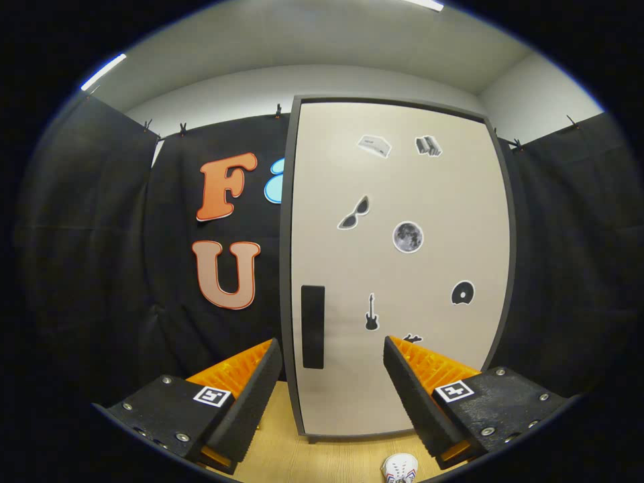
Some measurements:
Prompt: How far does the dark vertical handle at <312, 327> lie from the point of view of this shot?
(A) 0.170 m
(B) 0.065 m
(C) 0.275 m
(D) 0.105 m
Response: (C) 0.275 m

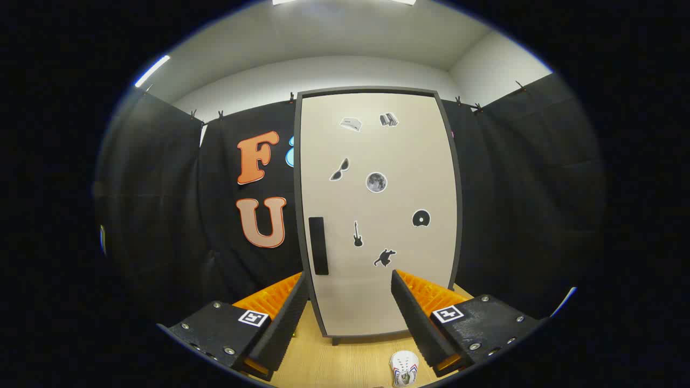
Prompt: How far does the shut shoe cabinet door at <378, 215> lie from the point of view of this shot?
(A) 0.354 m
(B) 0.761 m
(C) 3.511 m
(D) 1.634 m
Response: (A) 0.354 m

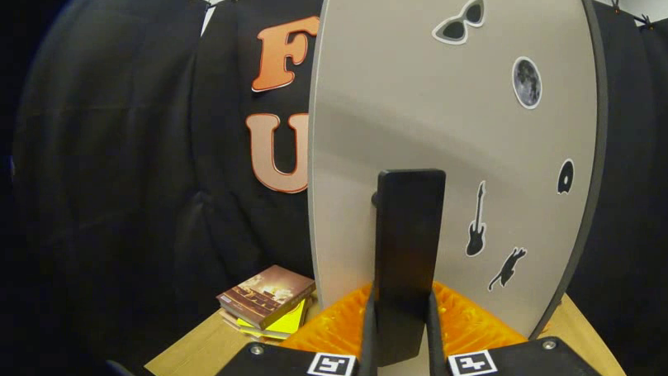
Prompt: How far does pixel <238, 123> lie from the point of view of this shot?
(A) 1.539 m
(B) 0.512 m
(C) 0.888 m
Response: (C) 0.888 m

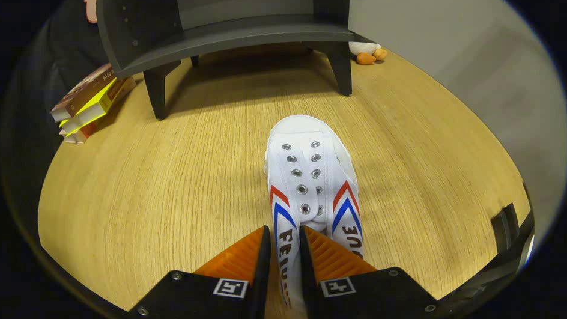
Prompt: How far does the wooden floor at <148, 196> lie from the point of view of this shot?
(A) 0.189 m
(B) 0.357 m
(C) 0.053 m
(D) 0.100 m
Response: (A) 0.189 m

